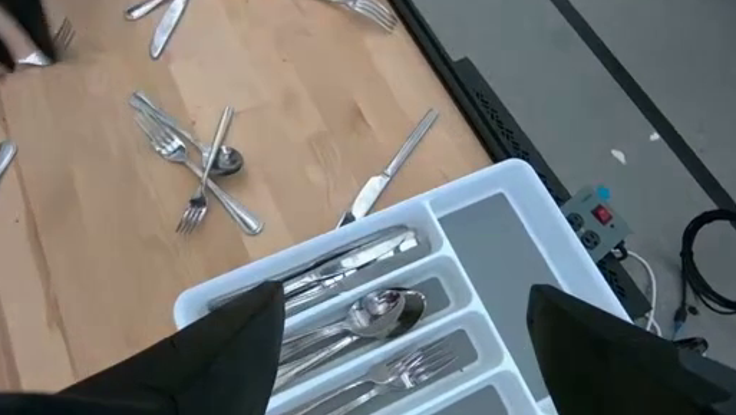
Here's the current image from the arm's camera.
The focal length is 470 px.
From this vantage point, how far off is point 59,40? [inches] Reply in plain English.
Along the camera's viewing axis, point 59,40 is 22.5 inches out.

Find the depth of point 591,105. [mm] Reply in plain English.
The camera sees point 591,105 at a depth of 1731 millimetres.

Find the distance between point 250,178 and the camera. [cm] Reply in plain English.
The distance from the camera to point 250,178 is 52.2 centimetres.

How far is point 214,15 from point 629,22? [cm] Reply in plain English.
From point 214,15 to point 629,22 it is 189.8 centimetres.

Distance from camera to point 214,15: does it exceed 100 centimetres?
no

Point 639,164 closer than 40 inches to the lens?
no

